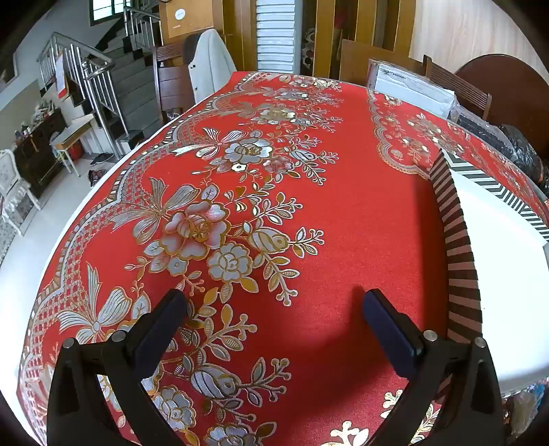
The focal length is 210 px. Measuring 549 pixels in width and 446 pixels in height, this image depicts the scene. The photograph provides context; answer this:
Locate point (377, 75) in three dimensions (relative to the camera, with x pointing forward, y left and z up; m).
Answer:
(0.421, -0.288, 0.436)

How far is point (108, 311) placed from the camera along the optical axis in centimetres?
10.1

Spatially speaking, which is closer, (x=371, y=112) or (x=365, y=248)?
(x=365, y=248)

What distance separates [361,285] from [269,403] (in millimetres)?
86

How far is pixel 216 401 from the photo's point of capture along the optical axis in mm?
78

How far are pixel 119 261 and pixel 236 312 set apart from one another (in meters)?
0.098

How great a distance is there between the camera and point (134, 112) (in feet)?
5.182

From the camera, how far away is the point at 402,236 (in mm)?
140

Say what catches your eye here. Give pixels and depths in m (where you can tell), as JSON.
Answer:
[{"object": "red tablecloth", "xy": [343, 223], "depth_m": 0.146}, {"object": "white jacket", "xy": [209, 65], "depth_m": 0.670}, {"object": "metal rail", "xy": [103, 79]}, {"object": "striped box", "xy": [456, 240]}]

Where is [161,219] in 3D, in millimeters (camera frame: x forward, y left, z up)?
(148, 88, 8)

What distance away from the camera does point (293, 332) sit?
10.3 cm

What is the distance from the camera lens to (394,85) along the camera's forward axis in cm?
42.0

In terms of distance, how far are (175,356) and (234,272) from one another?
0.062 metres

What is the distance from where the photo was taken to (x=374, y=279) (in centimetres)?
12.0

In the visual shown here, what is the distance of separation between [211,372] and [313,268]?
0.278 ft

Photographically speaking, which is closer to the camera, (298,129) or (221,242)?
(221,242)

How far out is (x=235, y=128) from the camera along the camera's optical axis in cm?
23.3

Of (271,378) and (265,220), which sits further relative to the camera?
(265,220)
